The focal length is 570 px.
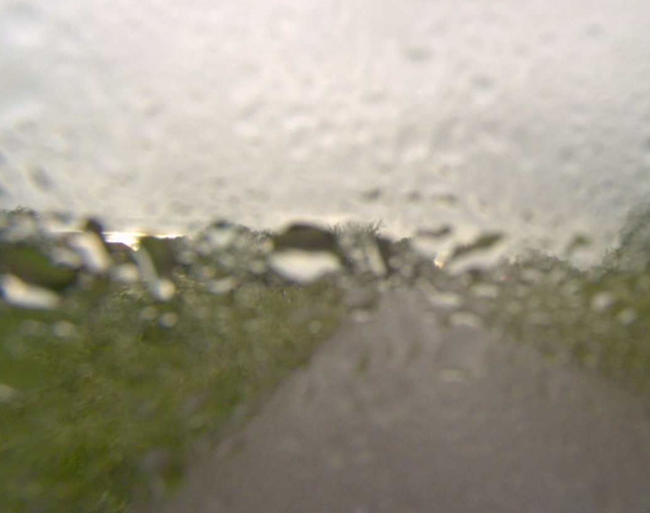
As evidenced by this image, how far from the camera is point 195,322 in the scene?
1148 centimetres

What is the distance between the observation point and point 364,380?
9.55 meters

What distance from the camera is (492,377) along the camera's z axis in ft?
29.5

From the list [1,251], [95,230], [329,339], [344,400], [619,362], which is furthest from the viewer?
[95,230]

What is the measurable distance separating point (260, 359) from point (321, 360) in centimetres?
253

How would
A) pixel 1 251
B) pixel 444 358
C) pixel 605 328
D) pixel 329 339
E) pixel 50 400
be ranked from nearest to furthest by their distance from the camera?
1. pixel 50 400
2. pixel 605 328
3. pixel 444 358
4. pixel 329 339
5. pixel 1 251

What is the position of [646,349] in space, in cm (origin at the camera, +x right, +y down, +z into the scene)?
(477, 136, 761)

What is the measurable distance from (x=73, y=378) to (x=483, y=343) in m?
9.51

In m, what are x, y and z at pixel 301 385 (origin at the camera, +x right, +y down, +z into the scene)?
(-0.27, 2.13, 9.42)

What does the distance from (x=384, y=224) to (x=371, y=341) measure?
48.7 m

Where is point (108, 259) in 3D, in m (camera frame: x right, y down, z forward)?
(-24.18, 0.57, 71.41)

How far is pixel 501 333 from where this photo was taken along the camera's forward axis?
16.1 m

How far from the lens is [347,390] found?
8919mm

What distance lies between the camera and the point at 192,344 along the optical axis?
34.8ft

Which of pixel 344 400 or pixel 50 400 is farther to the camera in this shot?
pixel 344 400

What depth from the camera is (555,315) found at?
622 inches

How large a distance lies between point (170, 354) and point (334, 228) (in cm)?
5180

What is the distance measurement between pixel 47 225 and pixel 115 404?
53.2 metres

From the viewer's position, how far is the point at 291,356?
11.7 m

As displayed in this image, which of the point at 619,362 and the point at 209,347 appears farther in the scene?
the point at 209,347

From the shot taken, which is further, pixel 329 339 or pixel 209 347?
pixel 329 339

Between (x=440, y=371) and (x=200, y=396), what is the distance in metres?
4.35

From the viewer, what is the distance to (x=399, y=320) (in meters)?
20.7
